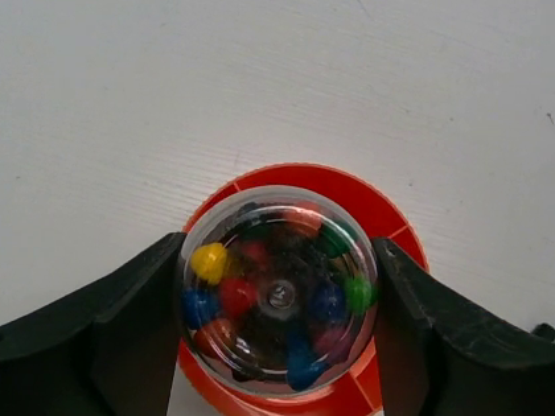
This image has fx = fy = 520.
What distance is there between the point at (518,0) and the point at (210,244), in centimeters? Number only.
43.9
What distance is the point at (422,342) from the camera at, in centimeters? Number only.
8.4
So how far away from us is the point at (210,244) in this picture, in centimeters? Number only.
12.5
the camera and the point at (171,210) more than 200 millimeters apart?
Yep.
